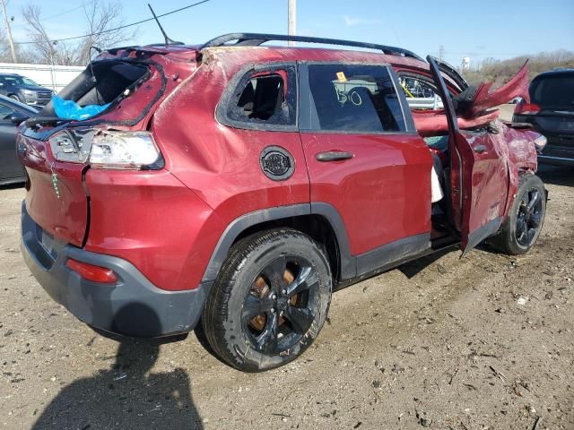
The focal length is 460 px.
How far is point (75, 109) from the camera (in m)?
2.71
